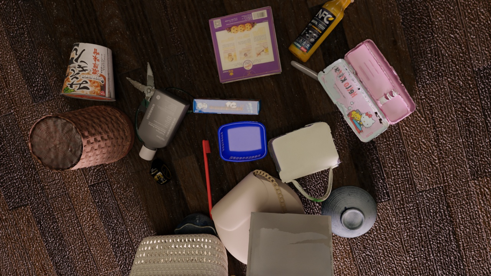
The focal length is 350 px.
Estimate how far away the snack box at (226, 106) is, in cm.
83.3
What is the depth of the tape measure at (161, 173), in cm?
89.1
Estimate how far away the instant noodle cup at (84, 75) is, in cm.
84.9
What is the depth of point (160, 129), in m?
0.84
